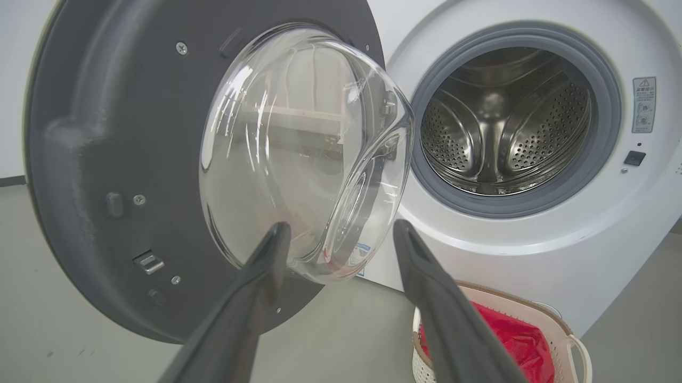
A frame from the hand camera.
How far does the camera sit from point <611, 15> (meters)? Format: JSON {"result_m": 0.315}
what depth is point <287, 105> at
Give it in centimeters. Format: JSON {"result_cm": 23.2}
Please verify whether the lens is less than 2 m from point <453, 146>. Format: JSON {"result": true}
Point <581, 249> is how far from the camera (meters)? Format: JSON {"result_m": 0.449}
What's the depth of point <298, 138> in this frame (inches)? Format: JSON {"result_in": 9.5}
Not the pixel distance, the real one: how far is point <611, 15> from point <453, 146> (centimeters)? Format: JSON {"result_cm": 49.4}
